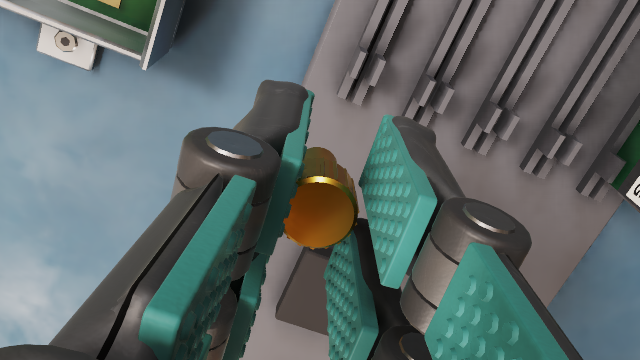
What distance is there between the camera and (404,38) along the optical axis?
0.209 meters

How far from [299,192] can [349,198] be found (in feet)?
0.040

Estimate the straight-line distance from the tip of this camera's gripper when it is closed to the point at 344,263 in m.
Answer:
0.013

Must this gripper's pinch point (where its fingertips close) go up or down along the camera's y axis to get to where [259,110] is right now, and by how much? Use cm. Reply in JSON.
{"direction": "up", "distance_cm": 2.4}

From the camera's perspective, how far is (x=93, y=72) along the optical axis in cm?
22.0

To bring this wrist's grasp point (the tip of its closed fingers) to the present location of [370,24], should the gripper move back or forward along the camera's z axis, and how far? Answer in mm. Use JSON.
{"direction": "forward", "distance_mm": 74}

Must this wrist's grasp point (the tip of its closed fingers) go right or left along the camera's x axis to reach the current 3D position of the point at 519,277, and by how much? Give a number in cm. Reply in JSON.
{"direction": "right", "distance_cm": 2.9}

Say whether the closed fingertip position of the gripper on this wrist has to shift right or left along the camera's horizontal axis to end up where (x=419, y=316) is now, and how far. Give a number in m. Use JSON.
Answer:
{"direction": "right", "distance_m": 0.017}

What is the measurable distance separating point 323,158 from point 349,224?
0.019m

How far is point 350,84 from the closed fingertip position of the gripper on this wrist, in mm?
96

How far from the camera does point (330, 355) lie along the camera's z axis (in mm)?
123

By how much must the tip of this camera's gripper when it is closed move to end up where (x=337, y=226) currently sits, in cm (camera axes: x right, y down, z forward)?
(0.5, 0.2, 0.8)

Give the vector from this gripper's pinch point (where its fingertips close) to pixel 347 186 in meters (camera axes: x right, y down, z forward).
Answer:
(0.007, -0.008, 0.005)

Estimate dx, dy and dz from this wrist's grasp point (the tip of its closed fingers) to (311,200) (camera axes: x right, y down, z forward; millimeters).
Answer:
(-2, -5, 5)

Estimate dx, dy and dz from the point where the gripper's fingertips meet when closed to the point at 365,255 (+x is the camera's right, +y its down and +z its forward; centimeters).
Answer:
(1.1, 0.8, 0.1)

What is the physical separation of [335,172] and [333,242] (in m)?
0.018

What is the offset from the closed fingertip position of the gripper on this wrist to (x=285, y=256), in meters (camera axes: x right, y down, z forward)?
(-0.016, 0.025, 0.121)

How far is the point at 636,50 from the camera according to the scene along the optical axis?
21.2cm

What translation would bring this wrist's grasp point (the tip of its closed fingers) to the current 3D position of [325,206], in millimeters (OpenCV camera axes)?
(2, -3, 5)

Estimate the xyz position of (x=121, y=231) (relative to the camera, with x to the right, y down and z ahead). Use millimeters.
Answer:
(-91, 24, 251)
